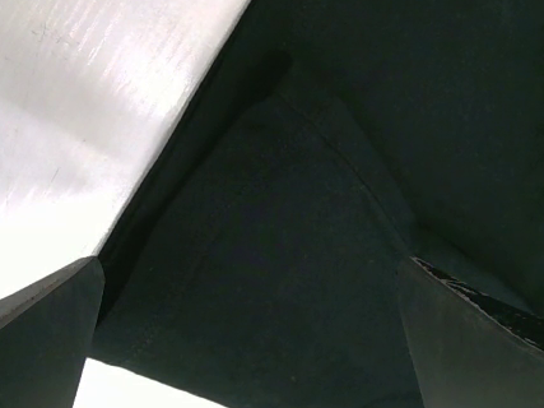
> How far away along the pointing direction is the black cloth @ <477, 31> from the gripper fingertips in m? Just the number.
0.099
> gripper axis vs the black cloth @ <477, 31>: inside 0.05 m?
No.
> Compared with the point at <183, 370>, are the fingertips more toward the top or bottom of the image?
Top.
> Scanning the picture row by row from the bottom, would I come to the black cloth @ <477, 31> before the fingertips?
No.
